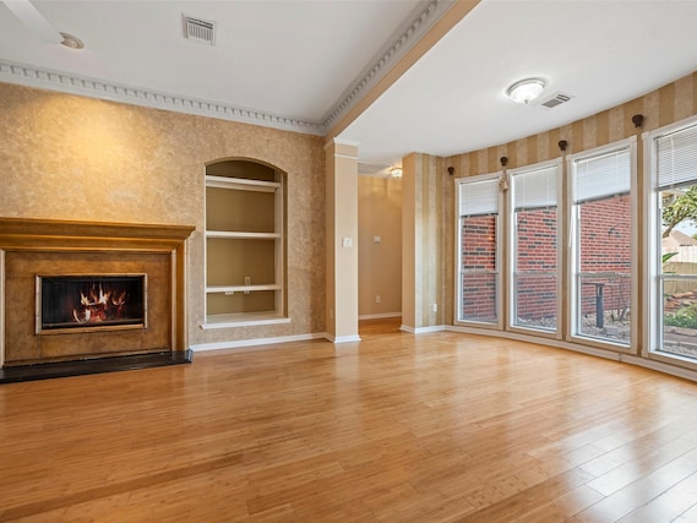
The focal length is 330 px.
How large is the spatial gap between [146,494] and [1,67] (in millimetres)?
4401

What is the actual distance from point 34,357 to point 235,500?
3387 mm

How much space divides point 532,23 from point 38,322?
527cm

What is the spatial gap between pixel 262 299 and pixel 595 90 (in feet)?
16.0

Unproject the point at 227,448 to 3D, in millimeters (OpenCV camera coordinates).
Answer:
(-732, 1135, 2037)

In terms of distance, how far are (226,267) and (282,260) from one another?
2.81ft

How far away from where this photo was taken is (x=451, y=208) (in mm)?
5532

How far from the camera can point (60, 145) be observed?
3704 mm

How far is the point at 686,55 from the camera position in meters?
2.81

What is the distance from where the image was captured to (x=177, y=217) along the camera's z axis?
4217 millimetres

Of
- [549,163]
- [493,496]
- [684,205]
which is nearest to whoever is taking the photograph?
[493,496]

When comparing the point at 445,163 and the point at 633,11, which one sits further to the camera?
the point at 445,163

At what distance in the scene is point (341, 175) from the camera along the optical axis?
4748 millimetres

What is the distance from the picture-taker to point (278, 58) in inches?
128

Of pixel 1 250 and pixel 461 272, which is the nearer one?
pixel 1 250

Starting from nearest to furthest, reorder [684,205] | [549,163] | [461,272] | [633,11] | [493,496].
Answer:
[493,496], [633,11], [684,205], [549,163], [461,272]

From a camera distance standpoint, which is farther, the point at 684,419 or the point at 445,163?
the point at 445,163

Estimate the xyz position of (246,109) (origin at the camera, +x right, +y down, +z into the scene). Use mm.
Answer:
(-1340, -2006, 4445)

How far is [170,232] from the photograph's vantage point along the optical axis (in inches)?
157

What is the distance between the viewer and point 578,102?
363 cm

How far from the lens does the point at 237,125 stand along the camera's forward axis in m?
4.49

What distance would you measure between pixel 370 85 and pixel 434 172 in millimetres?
2335

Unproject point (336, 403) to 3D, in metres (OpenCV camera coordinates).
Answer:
(-0.10, 1.14, 2.68)
